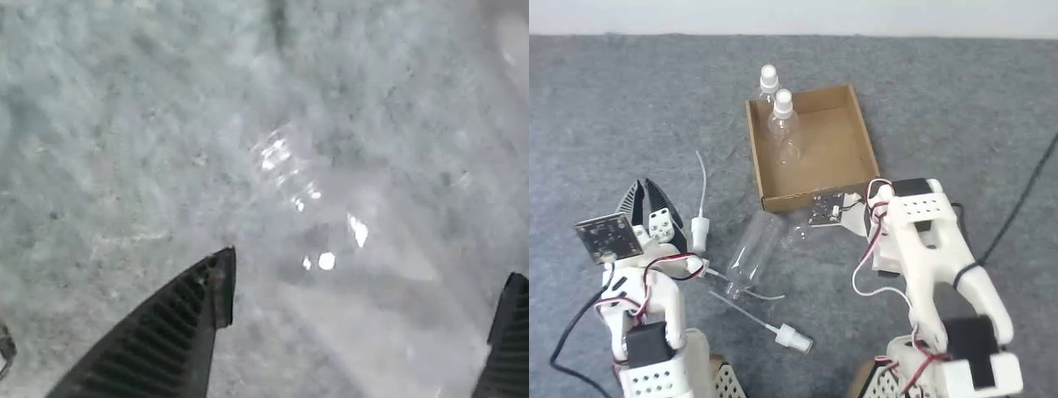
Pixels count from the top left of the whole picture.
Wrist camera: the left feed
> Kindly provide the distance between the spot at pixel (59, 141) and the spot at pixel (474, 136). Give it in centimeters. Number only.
11.6
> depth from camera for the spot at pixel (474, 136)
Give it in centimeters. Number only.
12.9
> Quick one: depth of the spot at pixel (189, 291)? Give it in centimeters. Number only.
11.4
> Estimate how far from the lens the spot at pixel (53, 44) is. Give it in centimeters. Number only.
13.2
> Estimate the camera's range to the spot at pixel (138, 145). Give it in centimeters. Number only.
14.1
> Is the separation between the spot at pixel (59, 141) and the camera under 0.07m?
No
